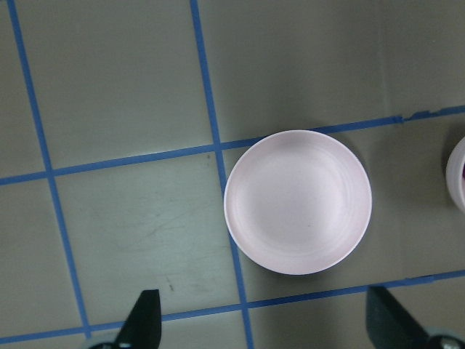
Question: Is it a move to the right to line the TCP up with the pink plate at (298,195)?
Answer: yes

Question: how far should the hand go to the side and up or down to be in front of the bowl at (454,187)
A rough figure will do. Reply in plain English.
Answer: Roughly 29 cm right and 1 cm up.

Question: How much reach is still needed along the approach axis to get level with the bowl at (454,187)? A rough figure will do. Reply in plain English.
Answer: 31 cm.

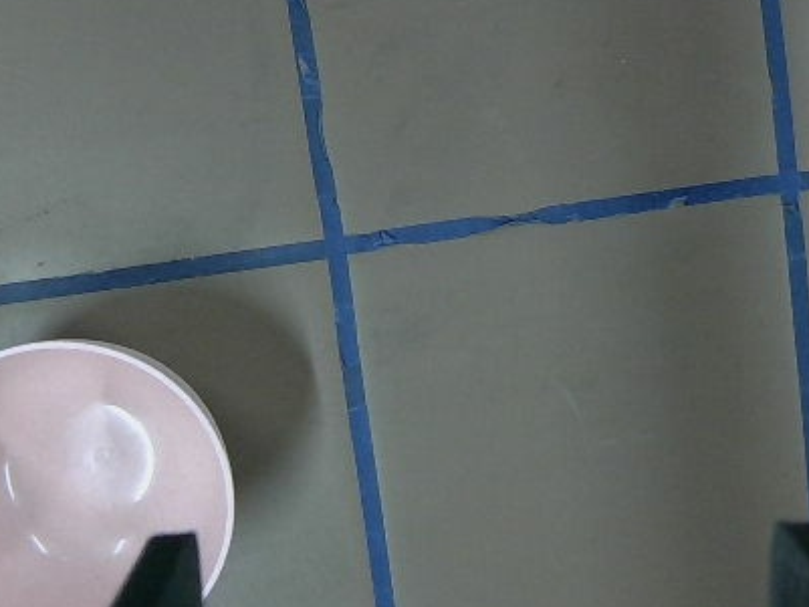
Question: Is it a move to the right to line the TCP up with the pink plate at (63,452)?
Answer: no

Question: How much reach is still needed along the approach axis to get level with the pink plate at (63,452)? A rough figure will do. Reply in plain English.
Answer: 30 cm.

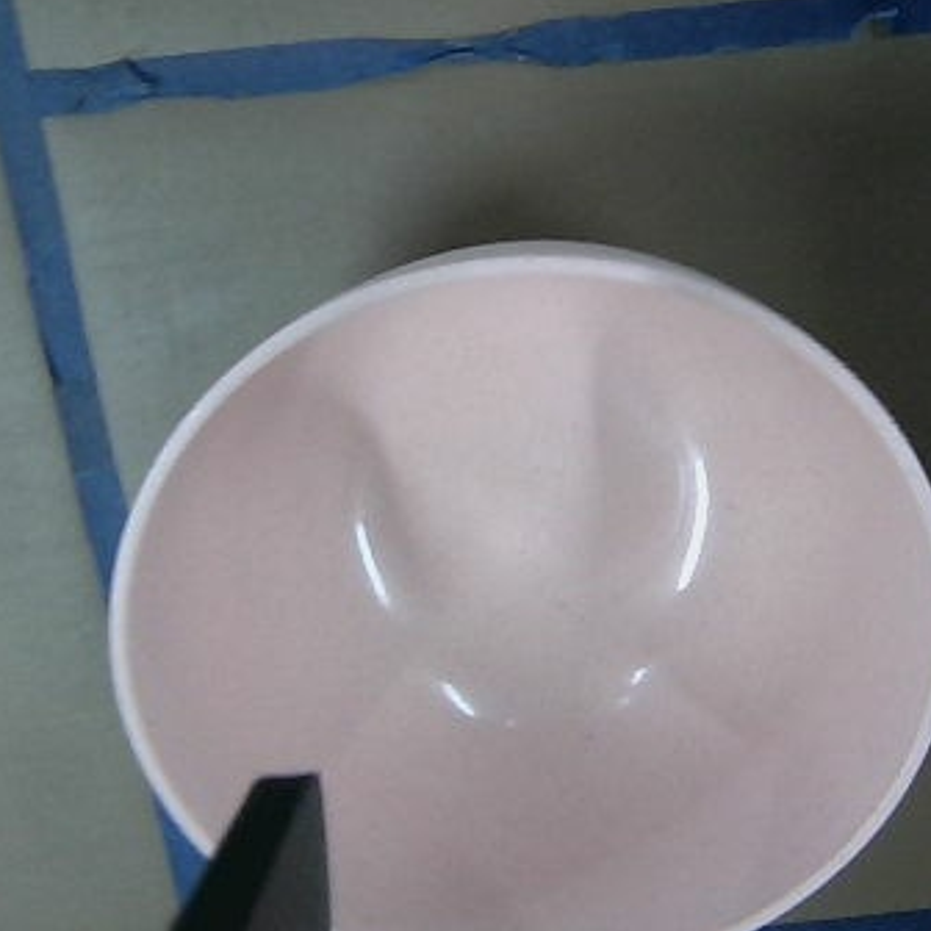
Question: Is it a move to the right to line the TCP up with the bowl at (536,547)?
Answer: no

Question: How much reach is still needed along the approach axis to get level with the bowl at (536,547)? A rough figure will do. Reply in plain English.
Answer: 14 cm.

